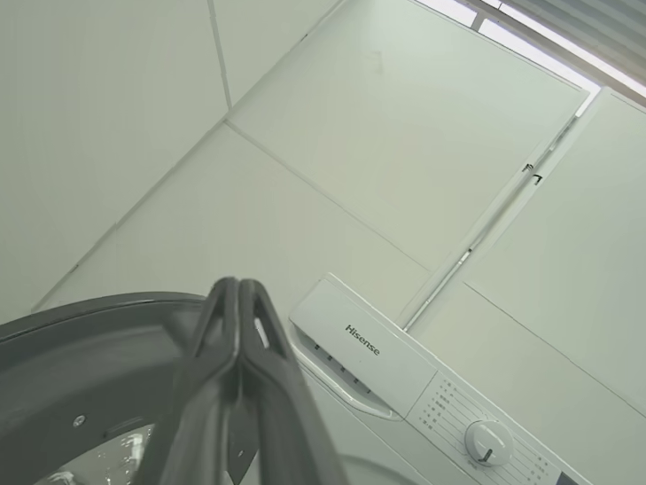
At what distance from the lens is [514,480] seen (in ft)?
1.735

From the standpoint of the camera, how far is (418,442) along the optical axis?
1.724ft

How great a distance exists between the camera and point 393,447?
522 millimetres

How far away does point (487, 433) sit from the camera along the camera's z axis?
53.1 centimetres

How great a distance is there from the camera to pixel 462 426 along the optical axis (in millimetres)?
535
